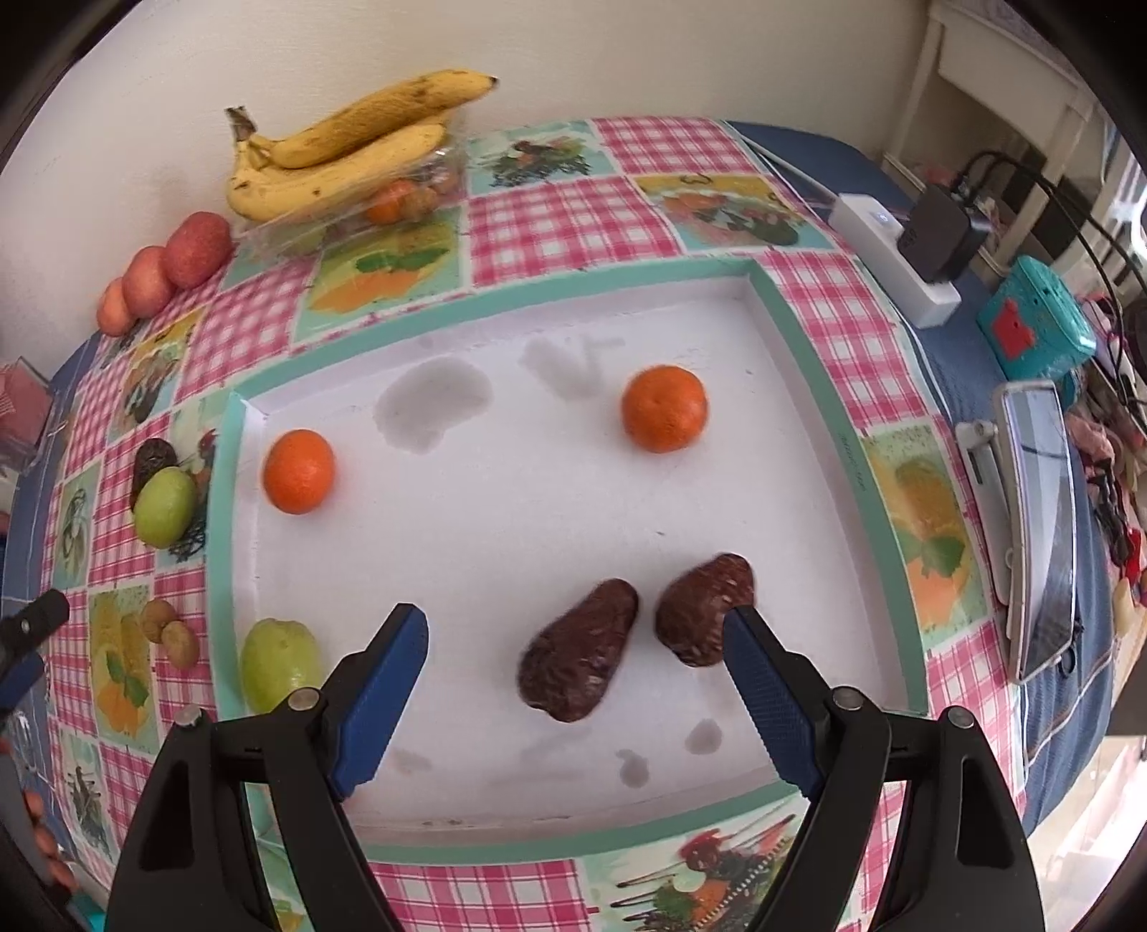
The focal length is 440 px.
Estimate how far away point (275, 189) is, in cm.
19.6
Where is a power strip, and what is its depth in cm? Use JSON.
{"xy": [866, 224], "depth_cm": 21.6}
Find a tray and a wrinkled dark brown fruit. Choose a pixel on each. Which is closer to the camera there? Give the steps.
Tray: at (492, 522), depth ≈ 18.0 cm
Wrinkled dark brown fruit: at (571, 658), depth ≈ 13.4 cm
Comparison: 13.4 < 18.0
Closer: wrinkled dark brown fruit
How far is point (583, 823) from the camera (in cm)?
13.7
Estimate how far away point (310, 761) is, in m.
0.053
